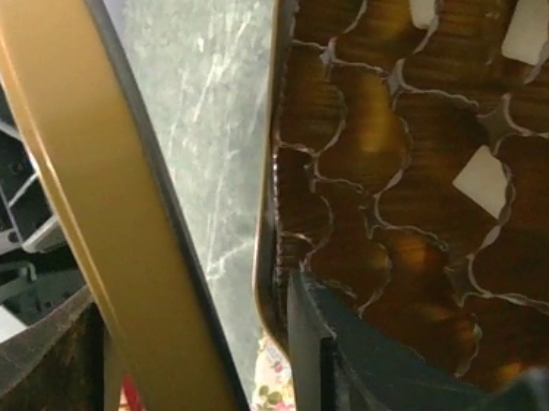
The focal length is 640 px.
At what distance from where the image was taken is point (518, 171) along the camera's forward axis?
0.161 meters

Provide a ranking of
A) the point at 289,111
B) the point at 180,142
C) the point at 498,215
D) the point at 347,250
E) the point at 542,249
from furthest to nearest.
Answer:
the point at 180,142, the point at 289,111, the point at 347,250, the point at 498,215, the point at 542,249

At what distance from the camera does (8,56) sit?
3.46 inches

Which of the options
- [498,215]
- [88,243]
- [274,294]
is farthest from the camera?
[274,294]

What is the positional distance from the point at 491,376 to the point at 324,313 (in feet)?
0.297

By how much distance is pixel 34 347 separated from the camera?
0.311ft

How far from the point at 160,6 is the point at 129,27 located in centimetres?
14.5

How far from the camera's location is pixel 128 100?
0.091 metres

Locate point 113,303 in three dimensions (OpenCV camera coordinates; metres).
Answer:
(-0.025, 0.015, 0.095)

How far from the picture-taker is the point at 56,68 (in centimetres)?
8.8

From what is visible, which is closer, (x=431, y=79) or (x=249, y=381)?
(x=431, y=79)

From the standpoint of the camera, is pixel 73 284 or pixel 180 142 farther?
pixel 180 142

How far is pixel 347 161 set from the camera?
9.36 inches

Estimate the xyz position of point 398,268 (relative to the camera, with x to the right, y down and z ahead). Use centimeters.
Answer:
(4.1, 2.1, 21.4)

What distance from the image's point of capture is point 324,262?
0.255m

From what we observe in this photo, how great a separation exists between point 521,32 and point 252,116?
0.879ft

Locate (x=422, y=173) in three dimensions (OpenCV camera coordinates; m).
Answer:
(0.046, -0.010, 0.202)

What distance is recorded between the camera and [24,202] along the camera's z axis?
11.29 inches

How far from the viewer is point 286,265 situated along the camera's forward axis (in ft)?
0.984

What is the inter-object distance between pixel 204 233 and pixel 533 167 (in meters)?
0.426

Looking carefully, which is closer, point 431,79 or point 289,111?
point 431,79

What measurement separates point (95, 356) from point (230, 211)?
388mm

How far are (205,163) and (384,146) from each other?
32.9cm
